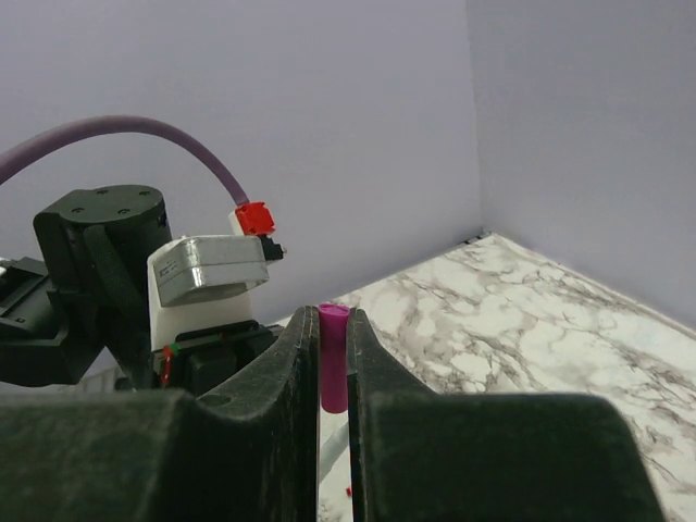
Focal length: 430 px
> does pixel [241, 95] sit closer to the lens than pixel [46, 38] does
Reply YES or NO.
NO
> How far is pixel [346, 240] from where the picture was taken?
Looks like 782 millimetres.
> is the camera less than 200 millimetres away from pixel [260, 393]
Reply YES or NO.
YES
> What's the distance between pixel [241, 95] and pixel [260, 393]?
Straight line: 615 millimetres.
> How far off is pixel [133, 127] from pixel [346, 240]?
Around 604 millimetres.
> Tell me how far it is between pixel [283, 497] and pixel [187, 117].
My estimate is 621 millimetres.
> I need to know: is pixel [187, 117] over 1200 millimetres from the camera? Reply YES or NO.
NO
